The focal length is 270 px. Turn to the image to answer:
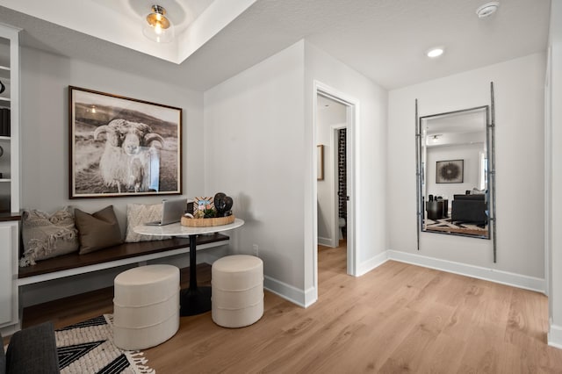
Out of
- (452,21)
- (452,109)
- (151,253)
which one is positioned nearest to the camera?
(452,21)

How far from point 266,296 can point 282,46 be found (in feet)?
8.00

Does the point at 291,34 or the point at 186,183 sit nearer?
the point at 291,34

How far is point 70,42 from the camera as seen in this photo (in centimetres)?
245

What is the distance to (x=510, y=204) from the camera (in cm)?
292

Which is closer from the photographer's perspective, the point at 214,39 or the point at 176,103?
the point at 214,39

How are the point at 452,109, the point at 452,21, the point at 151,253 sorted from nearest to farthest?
the point at 452,21 → the point at 151,253 → the point at 452,109

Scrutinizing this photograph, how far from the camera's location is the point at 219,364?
169 centimetres

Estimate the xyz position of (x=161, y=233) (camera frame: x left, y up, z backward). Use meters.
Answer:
(0.92, -0.36, -2.06)

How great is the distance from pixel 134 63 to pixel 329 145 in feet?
9.99

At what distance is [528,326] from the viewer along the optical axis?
2.10 meters

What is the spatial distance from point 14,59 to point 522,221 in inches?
196

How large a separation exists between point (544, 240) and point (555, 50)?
187cm

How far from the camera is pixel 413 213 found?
144 inches

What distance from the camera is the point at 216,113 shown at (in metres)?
3.58

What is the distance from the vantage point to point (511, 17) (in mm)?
2152

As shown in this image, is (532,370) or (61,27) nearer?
(532,370)

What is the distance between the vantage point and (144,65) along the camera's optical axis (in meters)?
2.95

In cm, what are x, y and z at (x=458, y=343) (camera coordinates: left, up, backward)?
(-125, -111, -189)

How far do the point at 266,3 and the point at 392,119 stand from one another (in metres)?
2.57

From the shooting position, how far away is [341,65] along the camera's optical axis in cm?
295

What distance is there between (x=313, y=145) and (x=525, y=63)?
2.43 meters

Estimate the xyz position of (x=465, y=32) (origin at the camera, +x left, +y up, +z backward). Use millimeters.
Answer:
(-1626, 1364, -2357)
